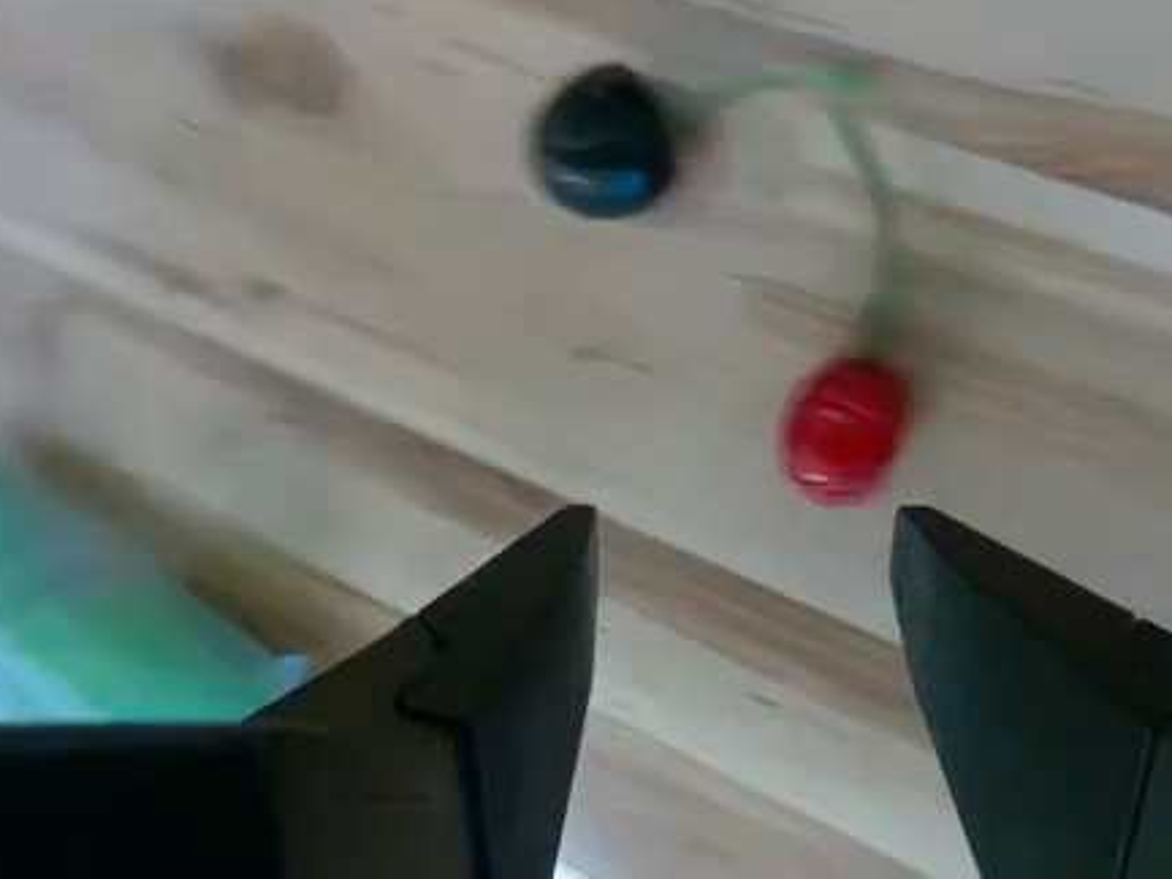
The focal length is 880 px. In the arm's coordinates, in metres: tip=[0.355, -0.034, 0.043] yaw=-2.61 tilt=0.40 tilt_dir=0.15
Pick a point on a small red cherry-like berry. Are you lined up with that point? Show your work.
Small red cherry-like berry: at (847, 427)
Spot straight below the gripper: (830, 471)
Gap right in the image: about 0.002 m
Gap up in the image: about 0.008 m
Image right, in the arm's axes = (cos(yaw), sin(yaw)) = (cos(-2.61), sin(-2.61)) = (-0.862, -0.507)
Image up, in the arm's axes = (-sin(yaw), cos(yaw)) = (0.507, -0.862)
Move = gap right * image right + gap up * image up = 0.002 * (-0.862, -0.507) + 0.008 * (0.507, -0.862) = (0.002, -0.008) m
Goal = tip + move = (0.355, -0.034) + (0.002, -0.008) = (0.357, -0.042) m
Distance to move = sqrt(0.002^2 + (-0.008)^2) = 0.008 m
Lined up (within 0.02 m)? 0.008 < 0.02, so yes
